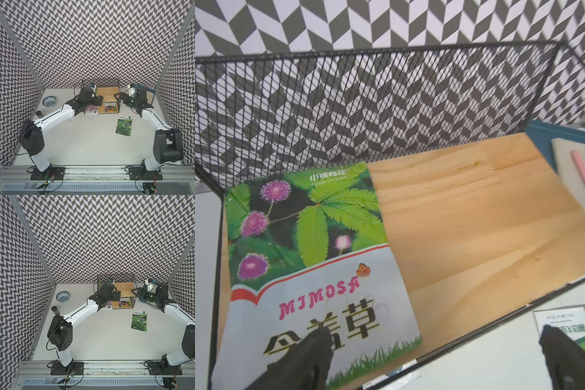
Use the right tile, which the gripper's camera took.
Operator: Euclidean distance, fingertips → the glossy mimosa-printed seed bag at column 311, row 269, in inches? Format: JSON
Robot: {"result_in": 3.5}
